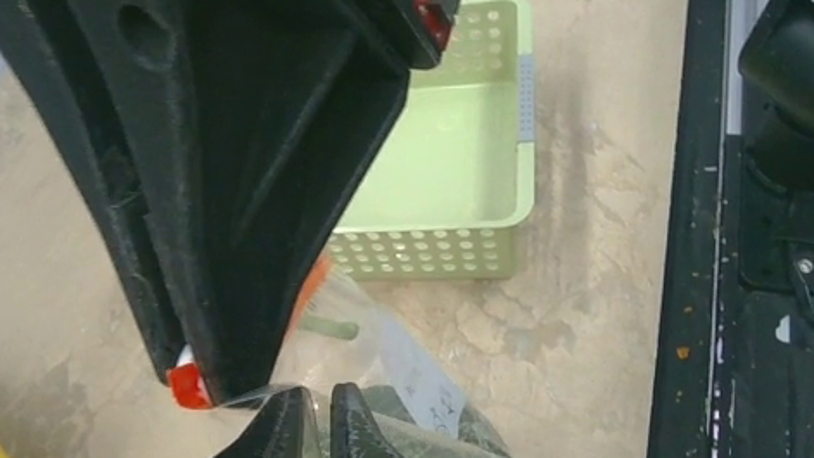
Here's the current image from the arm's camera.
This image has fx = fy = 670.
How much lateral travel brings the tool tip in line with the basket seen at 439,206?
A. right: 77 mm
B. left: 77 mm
A
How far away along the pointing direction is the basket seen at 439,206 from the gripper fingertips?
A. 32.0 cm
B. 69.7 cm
A
